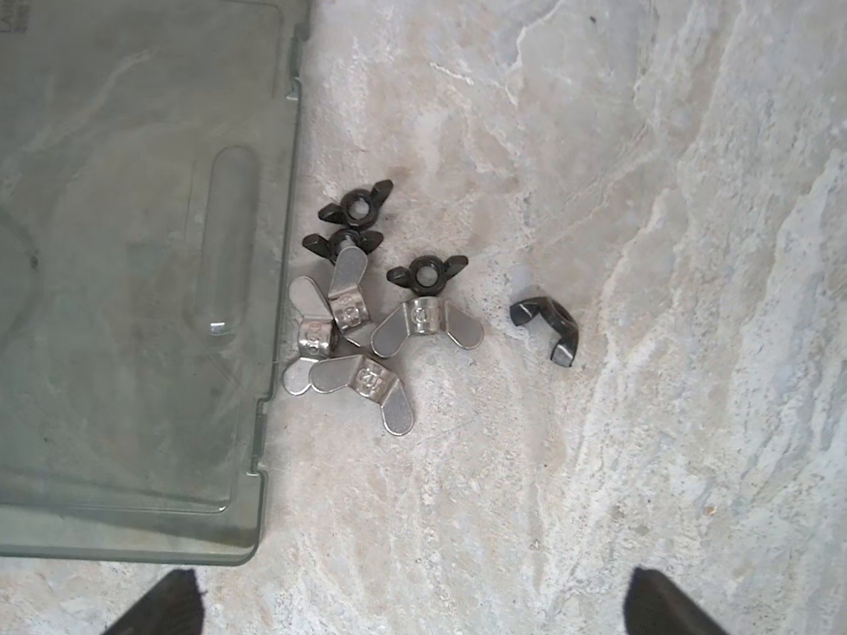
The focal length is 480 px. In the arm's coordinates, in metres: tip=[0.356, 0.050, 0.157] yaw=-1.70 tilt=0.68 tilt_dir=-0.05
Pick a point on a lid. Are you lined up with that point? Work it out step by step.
Lid: at (84, 236)
Going straight down, the gripper lands at: (425, 497)
Error right in the image ≈ -0.184 m
Error up in the image ≈ 0.128 m
Image right, in the arm's axes = (cos(yaw), sin(yaw)) = (cos(-1.70), sin(-1.70)) = (-0.129, -0.992)
Image up, in the arm's axes = (-sin(yaw), cos(yaw)) = (0.992, -0.129)
Move = error right × image right + error up × image up = -0.184 × (-0.129, -0.992) + 0.128 × (0.992, -0.129) = (0.151, 0.166) m
Target = tip + move = (0.356, 0.050) + (0.151, 0.166) = (0.507, 0.216) m
Length of the move = √(0.151² + 0.166²) = 0.224 m
Lined up (within 0.02 m)? 0.224 ≥ 0.02, so no
